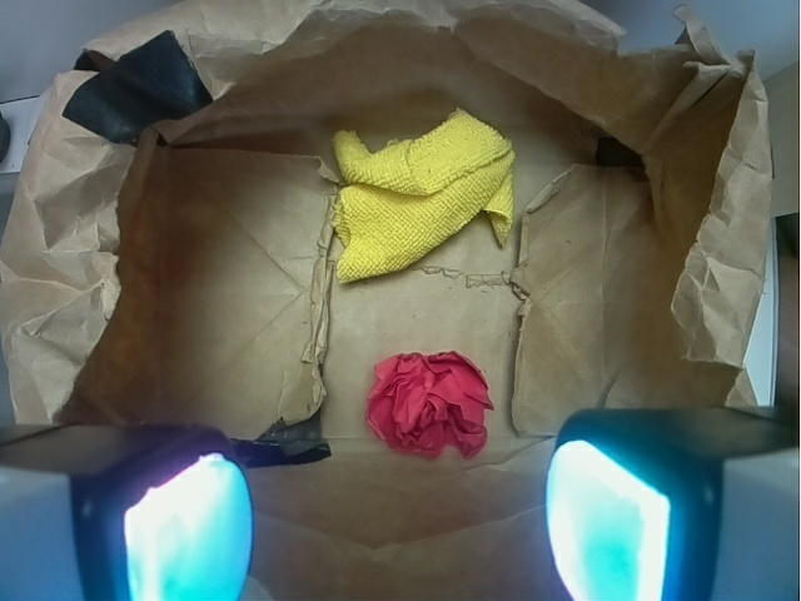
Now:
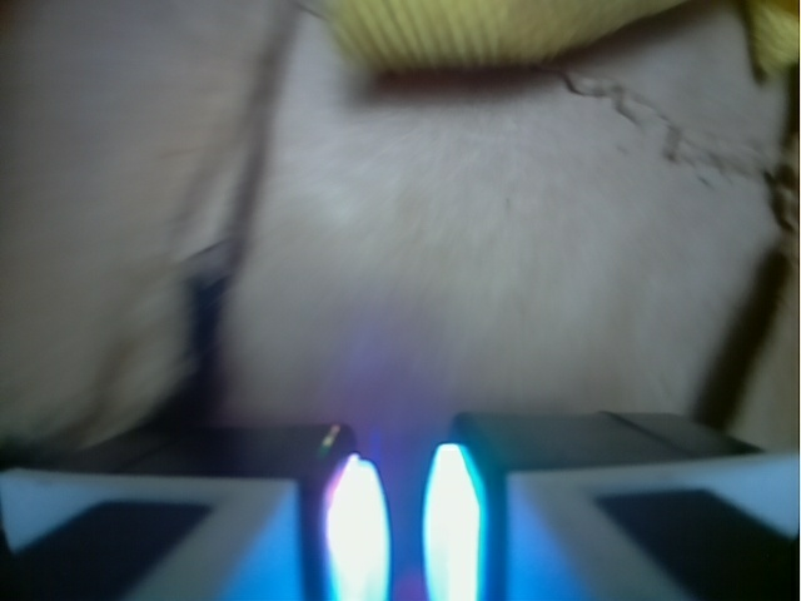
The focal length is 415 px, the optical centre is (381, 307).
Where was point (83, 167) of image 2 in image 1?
[262, 333]
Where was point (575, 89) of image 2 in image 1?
[427, 272]
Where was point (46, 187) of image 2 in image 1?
[248, 343]
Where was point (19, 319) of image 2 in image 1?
[241, 394]
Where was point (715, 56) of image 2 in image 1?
[478, 245]
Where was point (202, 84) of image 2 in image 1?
[301, 298]
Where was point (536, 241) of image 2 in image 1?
[426, 326]
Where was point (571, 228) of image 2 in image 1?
[438, 319]
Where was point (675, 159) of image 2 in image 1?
[470, 287]
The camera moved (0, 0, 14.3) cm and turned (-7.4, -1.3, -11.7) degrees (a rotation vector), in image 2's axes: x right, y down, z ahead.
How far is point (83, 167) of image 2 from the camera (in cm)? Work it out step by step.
Same point in image 1: (262, 333)
Lens distortion: too large to triangulate
Depth by eye ~ 7.4 cm
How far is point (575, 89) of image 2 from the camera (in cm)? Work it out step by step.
Same point in image 1: (427, 272)
Lens distortion: too large to triangulate
Depth by eye ~ 7.4 cm
